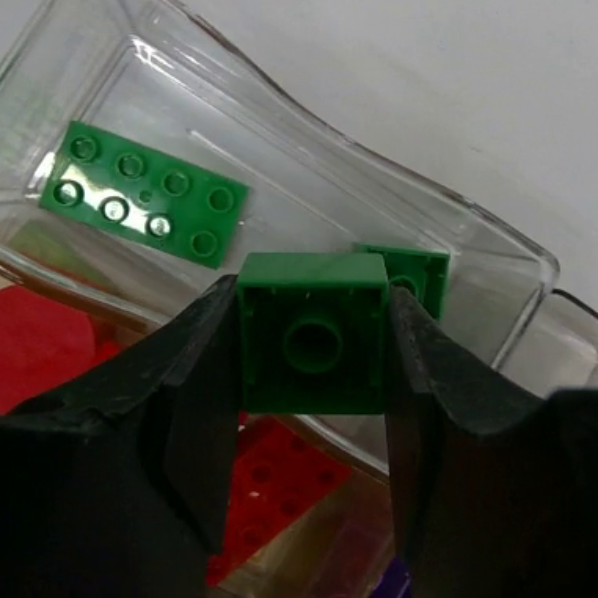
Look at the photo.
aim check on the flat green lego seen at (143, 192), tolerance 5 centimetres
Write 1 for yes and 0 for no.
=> 0
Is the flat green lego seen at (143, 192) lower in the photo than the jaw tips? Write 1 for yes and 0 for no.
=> 0.
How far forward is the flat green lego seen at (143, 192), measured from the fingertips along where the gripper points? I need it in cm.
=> 6.0 centimetres forward.
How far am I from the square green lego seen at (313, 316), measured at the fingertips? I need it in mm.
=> I'd put it at 22 millimetres.
